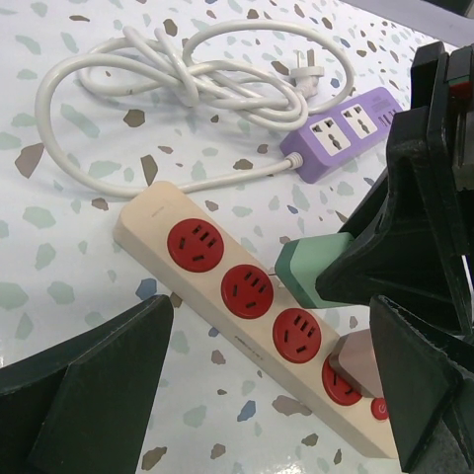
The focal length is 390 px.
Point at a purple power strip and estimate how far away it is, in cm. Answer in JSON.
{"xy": [334, 137], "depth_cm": 35.1}
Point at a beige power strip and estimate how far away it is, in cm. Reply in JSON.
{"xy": [147, 231], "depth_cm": 23.5}
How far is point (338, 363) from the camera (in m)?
0.250
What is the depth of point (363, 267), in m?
0.181
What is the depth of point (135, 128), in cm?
29.0
